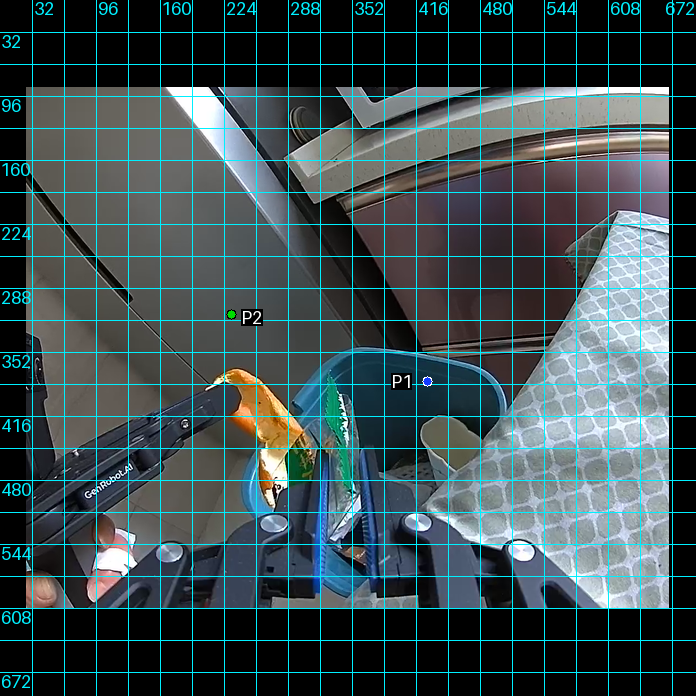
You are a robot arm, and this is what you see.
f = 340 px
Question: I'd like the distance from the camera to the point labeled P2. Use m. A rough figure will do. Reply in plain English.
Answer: Somewhere near 0.59 m.

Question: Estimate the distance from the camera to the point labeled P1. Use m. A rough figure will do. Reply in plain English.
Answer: It's about 0.29 m away.

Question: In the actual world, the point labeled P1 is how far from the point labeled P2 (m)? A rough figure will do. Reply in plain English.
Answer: It's about 0.42 m.

